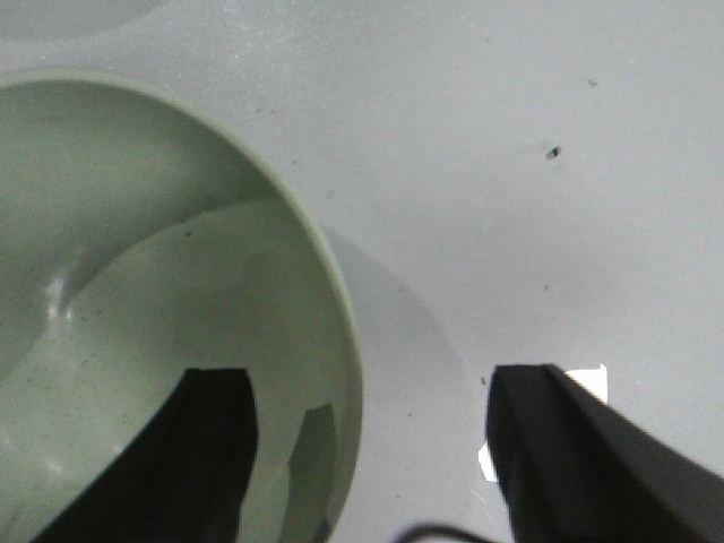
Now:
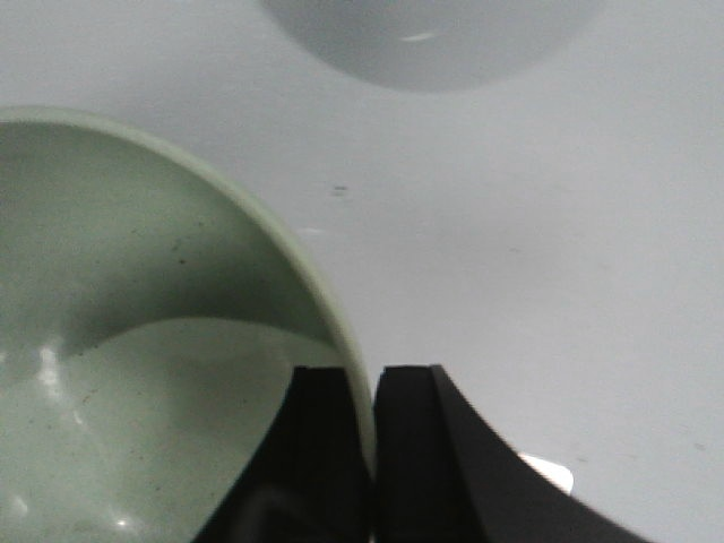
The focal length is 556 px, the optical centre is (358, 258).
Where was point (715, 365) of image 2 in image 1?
[488, 273]
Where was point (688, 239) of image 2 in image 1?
[418, 130]
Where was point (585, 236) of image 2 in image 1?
[301, 162]
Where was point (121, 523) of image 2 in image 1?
out of view
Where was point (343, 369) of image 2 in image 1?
on the gripper
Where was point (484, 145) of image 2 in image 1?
[156, 84]
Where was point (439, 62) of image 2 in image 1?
out of view
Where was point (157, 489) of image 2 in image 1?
out of view
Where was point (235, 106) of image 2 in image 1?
out of view
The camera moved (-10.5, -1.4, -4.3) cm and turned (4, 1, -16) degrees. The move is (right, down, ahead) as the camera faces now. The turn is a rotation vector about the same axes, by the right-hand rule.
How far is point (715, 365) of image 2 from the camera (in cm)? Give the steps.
In image 1: (488, 273)
Lens distortion: small
With the camera's turn undone = (488, 273) rotated by (-4, -1, 16) degrees = (464, 345)
Parallax in x = 464 - 715 = -251 px
Pixels from centre = 464 - 358 = 106 px
Depth = (focal length · move right - pixels from centre · move ahead) / parallax = (556 · (-10.5) - 106 · (-4.3)) / (-251) = (-5838 - (-455.8)) / (-251) = -5382.2 / (-251) = 21.4 cm
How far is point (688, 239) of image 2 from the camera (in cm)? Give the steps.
In image 1: (418, 130)
Lens distortion: small
With the camera's turn undone = (418, 130) rotated by (-4, -1, 16) degrees = (435, 190)
Parallax in x = 435 - 688 = -253 px
Pixels from centre = 435 - 358 = 77 px
Depth = (focal length · move right - pixels from centre · move ahead) / parallax = (556 · (-10.5) - 77 · (-4.3)) / (-253) = (-5838 - (-331.1)) / (-253) = -5506.9 / (-253) = 21.8 cm
